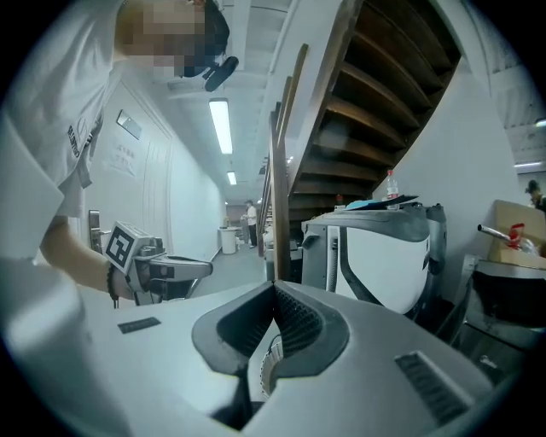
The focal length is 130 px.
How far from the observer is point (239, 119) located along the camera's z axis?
1.67 metres

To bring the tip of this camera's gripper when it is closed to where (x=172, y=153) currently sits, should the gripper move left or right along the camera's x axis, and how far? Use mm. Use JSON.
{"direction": "left", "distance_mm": 1223}

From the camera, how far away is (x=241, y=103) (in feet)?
4.43

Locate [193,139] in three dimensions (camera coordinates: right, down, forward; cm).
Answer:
(-133.3, -131.4, 175.5)

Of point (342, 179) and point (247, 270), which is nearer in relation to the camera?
point (342, 179)

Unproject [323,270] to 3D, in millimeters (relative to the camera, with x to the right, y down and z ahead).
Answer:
(265, 272, 630)

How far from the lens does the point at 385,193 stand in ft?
4.47

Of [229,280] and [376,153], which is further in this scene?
[229,280]

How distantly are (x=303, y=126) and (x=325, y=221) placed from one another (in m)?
0.79

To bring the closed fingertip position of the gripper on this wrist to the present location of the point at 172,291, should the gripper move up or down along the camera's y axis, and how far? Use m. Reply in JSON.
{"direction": "down", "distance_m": 0.092}

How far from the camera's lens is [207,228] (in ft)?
8.95

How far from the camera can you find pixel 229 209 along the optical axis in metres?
4.16

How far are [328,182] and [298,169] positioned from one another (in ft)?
1.81

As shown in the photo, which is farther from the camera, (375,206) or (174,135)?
(174,135)

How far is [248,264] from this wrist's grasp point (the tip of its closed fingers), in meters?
2.95

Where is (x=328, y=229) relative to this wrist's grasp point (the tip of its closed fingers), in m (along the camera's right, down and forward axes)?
(0.278, -0.001, 0.497)

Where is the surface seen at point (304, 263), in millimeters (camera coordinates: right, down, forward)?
(212, 302, 832)

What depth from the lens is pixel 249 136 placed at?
84.38 inches

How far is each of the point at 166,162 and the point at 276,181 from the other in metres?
1.28

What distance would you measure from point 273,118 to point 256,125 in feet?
2.22

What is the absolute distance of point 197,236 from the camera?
6.976ft

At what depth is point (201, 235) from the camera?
2.34m

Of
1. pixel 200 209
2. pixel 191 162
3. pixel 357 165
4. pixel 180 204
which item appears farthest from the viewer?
pixel 200 209

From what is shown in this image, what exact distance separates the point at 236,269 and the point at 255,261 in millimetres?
524

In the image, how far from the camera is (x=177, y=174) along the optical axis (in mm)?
1407

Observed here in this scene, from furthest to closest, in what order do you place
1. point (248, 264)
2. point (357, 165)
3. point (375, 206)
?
point (248, 264) → point (357, 165) → point (375, 206)

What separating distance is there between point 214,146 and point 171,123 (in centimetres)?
128.5
